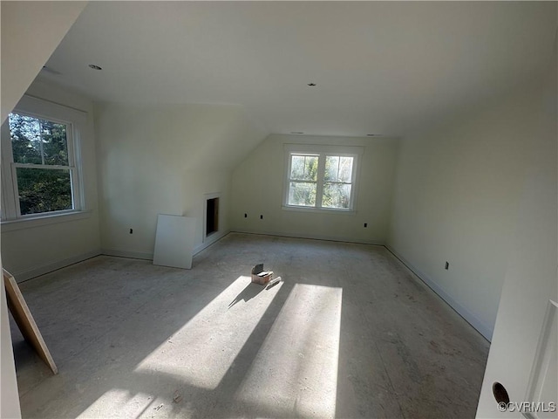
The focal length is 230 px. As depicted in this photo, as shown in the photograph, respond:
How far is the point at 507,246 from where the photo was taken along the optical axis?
2035 millimetres

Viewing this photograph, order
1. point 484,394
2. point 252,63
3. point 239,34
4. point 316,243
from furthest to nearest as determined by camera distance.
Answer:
point 316,243, point 252,63, point 239,34, point 484,394

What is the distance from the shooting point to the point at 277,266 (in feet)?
12.2

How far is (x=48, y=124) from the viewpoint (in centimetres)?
293

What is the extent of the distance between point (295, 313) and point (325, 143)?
3.82m

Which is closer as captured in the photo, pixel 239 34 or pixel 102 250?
pixel 239 34

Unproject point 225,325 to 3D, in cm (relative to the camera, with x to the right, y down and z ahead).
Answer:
(-51, 110, 220)

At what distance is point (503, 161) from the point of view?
7.16 feet

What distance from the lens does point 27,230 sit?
274 centimetres

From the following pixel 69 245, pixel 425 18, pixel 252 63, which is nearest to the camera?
pixel 425 18

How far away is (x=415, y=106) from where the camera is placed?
2.79m

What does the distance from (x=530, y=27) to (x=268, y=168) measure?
175 inches

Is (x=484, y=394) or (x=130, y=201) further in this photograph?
(x=130, y=201)

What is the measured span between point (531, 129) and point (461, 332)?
192 centimetres

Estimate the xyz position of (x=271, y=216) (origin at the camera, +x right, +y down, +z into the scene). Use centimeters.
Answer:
(-18, 16, 560)

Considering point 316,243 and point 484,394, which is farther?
point 316,243

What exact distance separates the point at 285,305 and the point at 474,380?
5.38 feet

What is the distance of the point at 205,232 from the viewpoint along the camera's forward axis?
4.34 metres

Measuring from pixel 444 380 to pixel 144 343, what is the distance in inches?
92.0

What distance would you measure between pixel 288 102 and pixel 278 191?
2783 millimetres

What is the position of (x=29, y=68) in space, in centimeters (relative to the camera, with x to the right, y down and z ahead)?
(-103, -58, 95)

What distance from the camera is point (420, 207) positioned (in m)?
3.71

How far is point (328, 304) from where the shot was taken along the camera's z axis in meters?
2.68
